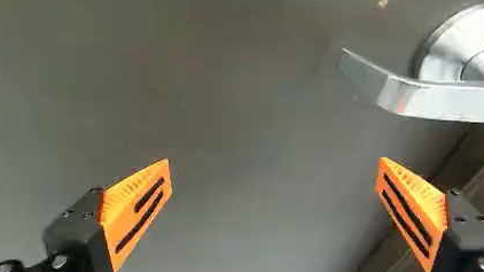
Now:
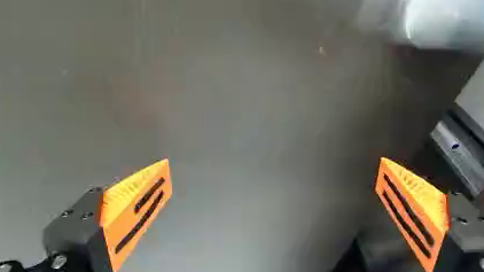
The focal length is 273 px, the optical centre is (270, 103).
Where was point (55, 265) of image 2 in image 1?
on the gripper
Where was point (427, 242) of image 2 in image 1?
on the gripper
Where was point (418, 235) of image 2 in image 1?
on the gripper
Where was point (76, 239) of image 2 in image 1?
on the gripper
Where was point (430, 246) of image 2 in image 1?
on the gripper
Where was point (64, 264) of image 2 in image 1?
on the gripper
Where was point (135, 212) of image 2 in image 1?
on the gripper
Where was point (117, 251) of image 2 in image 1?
on the gripper
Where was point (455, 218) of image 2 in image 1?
on the gripper
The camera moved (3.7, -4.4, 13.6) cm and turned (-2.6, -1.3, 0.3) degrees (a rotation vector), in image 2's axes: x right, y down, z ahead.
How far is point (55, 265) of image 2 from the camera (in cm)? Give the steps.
Match in image 1: it moves with the camera, so can't triangulate
Depth by eye ≈ 9.9 cm
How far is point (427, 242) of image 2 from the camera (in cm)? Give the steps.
Match in image 1: it moves with the camera, so can't triangulate
Depth by eye ≈ 12.5 cm
